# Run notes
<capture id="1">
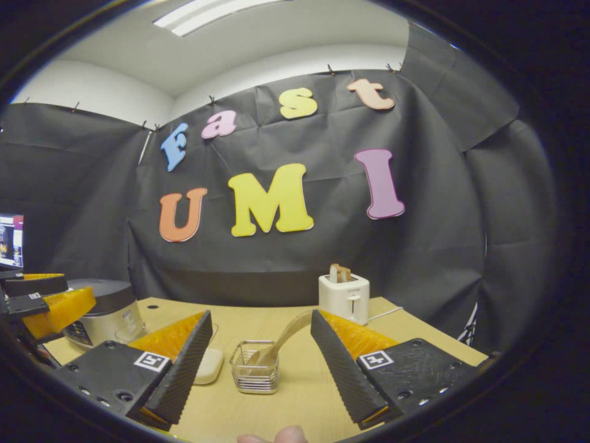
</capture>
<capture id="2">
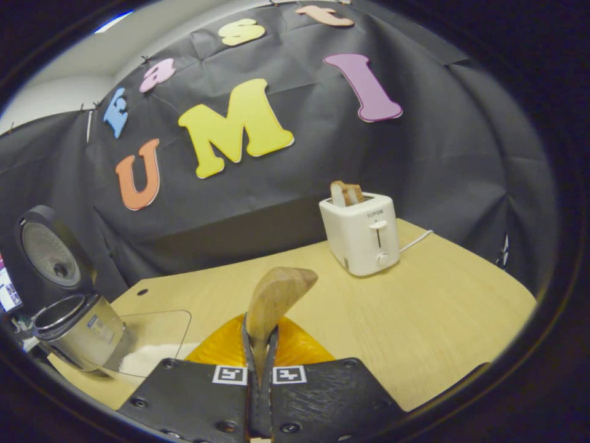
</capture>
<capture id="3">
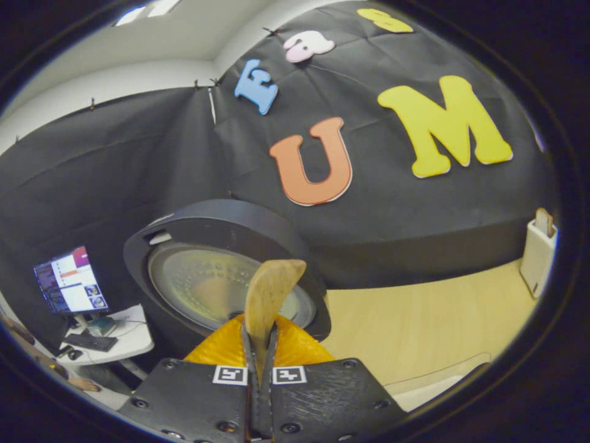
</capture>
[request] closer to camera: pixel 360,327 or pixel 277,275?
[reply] pixel 277,275
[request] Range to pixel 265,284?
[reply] 10.5cm
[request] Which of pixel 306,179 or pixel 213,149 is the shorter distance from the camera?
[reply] pixel 306,179
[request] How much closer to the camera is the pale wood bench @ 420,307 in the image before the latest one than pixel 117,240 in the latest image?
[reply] 38.6cm
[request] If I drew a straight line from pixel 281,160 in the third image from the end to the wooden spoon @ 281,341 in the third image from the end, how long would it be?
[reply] 78.9cm
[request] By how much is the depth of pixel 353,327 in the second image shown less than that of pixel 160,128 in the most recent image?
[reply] 51.3cm
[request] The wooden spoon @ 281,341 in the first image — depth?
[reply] 25.1cm
